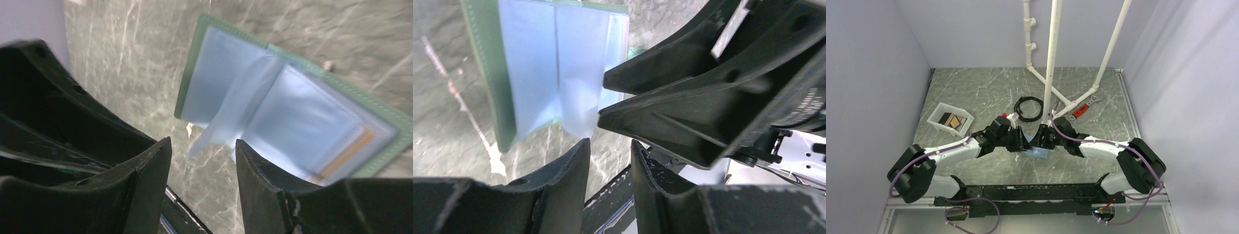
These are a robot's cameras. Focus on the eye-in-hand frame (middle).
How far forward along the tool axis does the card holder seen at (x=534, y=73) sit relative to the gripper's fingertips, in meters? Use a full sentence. Projected onto the approach axis, the distance from the fingertips to the card holder seen at (x=534, y=73) comes to 0.052 meters.
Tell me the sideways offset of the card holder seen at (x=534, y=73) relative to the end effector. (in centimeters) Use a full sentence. Relative to the jaws, the side-to-side position of the card holder seen at (x=534, y=73) is 6.1 centimeters left.
